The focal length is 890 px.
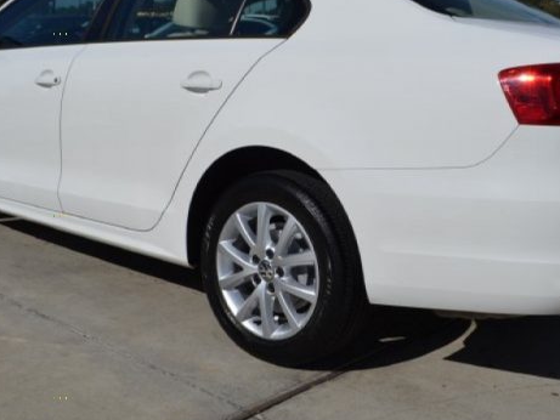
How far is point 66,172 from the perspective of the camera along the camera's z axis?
4345 mm

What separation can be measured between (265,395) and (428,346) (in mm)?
899

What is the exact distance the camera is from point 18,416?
3.11 m

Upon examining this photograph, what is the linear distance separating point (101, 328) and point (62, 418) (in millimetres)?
882

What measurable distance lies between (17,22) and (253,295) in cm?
235

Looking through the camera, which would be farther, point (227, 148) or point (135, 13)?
point (135, 13)

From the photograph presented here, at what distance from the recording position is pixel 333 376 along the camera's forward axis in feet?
11.6

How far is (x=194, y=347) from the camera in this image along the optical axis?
12.4 feet

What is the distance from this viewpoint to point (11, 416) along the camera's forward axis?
3.11m

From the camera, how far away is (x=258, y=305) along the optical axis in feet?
11.8

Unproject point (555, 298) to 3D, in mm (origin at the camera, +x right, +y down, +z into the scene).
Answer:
(909, 290, 2941)

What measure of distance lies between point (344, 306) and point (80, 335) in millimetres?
1257

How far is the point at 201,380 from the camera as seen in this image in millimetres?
3452

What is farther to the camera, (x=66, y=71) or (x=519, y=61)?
(x=66, y=71)

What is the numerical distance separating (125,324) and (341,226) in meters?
1.28

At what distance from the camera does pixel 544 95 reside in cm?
287

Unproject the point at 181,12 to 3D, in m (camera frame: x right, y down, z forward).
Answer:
(-0.44, -0.89, 3.98)

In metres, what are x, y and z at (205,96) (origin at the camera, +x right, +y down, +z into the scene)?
(-0.30, -0.47, 3.63)

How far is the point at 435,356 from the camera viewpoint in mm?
3789

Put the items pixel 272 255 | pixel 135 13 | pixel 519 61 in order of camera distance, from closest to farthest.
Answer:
pixel 519 61 → pixel 272 255 → pixel 135 13

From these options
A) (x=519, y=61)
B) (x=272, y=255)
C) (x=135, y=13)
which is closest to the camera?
(x=519, y=61)

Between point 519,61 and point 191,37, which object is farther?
point 191,37

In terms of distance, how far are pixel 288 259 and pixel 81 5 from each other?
1945mm
